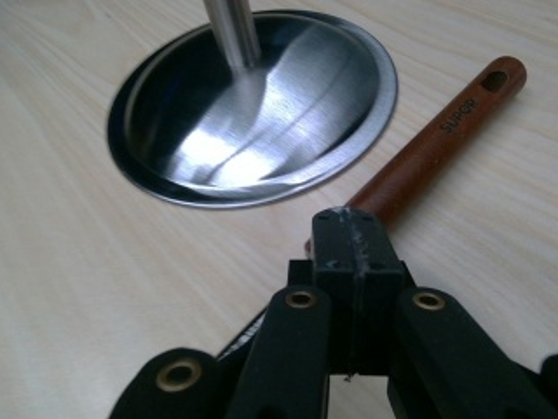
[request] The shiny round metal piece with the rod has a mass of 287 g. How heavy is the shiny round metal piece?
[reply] 287 g
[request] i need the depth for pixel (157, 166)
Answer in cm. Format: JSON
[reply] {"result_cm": 17.6}
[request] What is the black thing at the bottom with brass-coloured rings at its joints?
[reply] It is a gripper with jointed fingers.
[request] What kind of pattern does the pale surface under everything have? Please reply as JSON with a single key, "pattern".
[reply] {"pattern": "wood grain"}
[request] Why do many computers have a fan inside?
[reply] The fan moves air to carry heat away so parts like the processor don't overheat.
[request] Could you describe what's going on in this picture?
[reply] A black gripper is closed around or just in front of a reddish-brown wooden handle marked SUPOR, above a pale wood-grain surface. Behind it is a shiny round metal piece with a metal rod rising from it.
